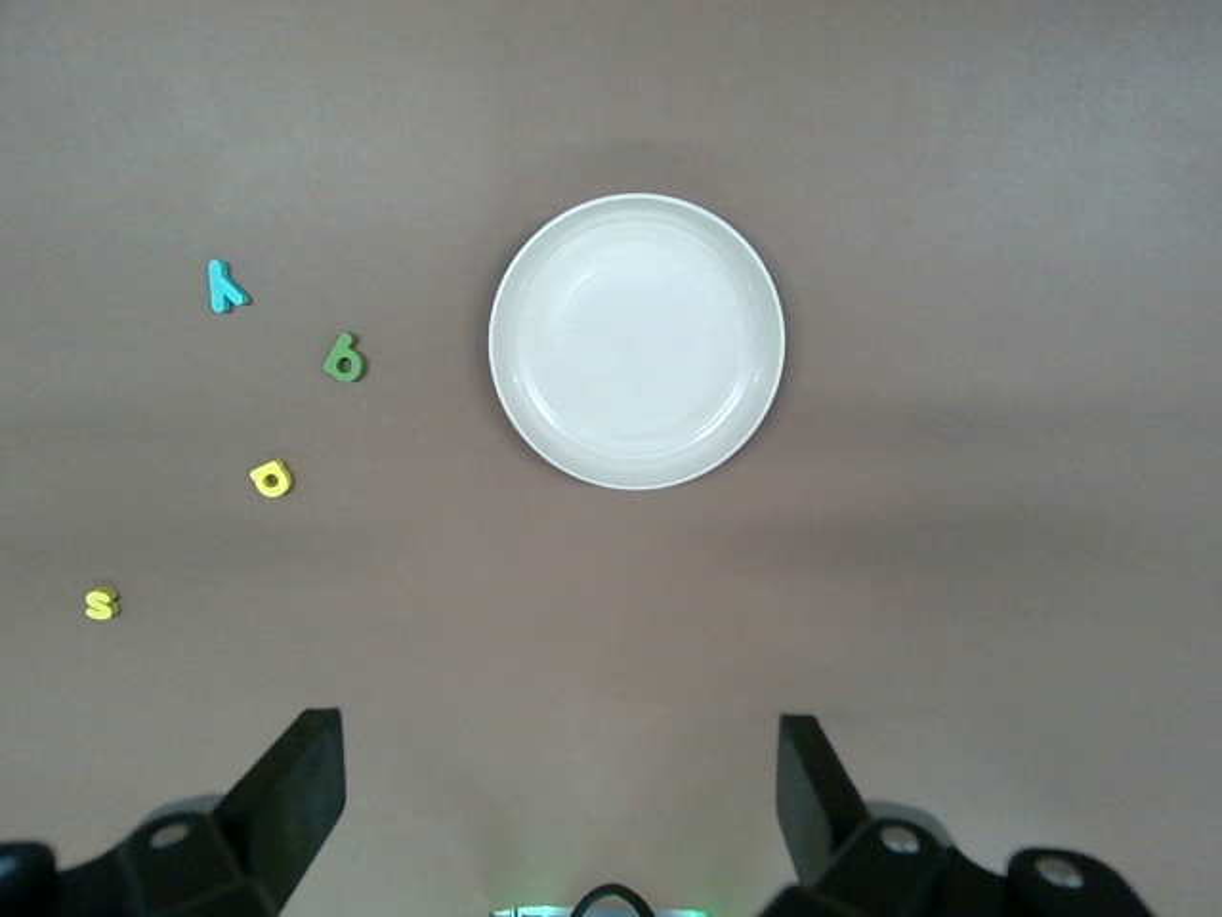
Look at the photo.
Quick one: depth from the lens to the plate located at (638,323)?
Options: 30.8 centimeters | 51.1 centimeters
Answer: 51.1 centimeters
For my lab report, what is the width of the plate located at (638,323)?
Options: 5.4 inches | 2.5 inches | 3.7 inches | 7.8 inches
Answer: 7.8 inches
